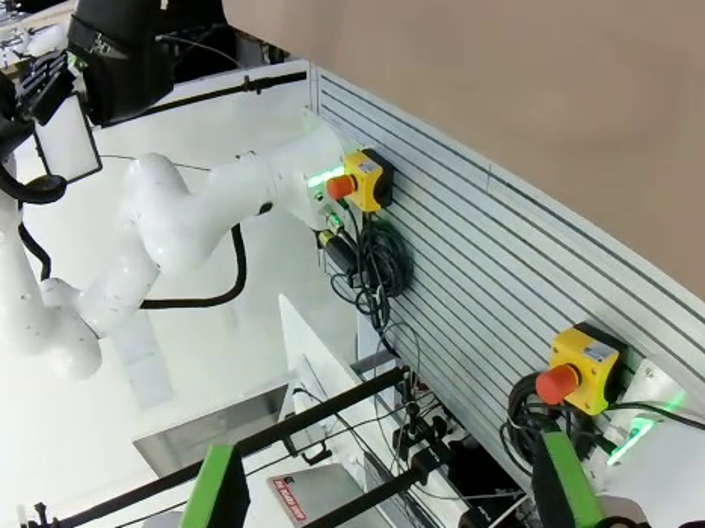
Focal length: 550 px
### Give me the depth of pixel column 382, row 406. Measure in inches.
42.3in from the camera.

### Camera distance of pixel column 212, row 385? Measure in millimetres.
Its depth is about 1904mm.

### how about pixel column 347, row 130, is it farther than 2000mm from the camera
No.

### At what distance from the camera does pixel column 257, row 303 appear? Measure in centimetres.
Somewhere near 182.2cm.

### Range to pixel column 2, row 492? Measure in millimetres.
Around 1691mm.

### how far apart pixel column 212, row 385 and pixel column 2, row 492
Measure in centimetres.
Just about 98.8cm.

